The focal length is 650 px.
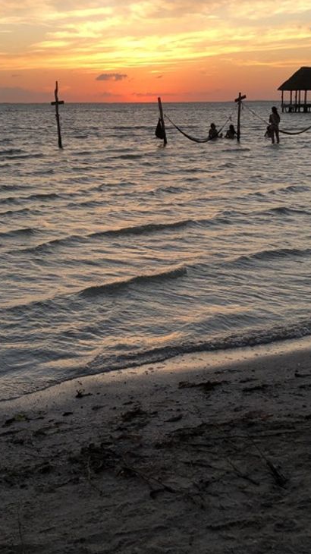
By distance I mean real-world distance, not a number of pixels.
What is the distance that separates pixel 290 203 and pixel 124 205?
4.05 m

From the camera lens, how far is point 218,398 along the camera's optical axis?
15.8ft

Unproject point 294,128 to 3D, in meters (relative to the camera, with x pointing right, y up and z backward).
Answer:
(11.59, 12.36, -53.58)

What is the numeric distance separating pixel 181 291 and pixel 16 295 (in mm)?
2100

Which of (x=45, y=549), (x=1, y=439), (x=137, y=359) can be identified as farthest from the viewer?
(x=137, y=359)

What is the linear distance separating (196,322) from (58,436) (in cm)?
299

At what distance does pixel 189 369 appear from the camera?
5.73m

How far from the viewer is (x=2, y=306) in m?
7.75

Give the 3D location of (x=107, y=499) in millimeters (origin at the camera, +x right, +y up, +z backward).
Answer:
(-246, -1126, -3378)

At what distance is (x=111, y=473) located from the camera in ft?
12.1

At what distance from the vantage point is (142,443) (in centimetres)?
407

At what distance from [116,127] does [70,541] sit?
64.9m

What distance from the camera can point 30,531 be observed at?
3141mm

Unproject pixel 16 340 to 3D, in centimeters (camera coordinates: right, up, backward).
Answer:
(-142, -64, -663)

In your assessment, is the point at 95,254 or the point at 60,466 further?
the point at 95,254

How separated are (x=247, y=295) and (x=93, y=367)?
2.75 meters

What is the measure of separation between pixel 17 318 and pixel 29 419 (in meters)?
2.70

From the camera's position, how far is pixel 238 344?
6370mm

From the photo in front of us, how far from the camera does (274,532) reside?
2.99 metres

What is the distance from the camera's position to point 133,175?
928 inches

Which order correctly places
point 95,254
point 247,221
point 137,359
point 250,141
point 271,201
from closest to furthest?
point 137,359 → point 95,254 → point 247,221 → point 271,201 → point 250,141

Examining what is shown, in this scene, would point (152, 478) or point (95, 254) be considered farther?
point (95, 254)

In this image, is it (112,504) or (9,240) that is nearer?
(112,504)
